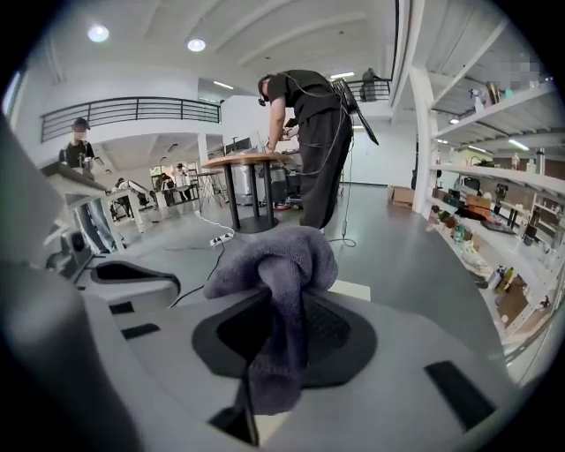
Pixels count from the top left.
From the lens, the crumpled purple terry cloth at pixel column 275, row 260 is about 9.9 centimetres away.
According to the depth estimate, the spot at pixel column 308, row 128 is 73.0 centimetres from the camera.
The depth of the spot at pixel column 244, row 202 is 250.3 centimetres.
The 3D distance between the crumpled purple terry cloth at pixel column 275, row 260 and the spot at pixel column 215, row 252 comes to 114.3 centimetres.
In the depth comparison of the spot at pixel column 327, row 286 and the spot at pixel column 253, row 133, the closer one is the spot at pixel column 327, row 286.
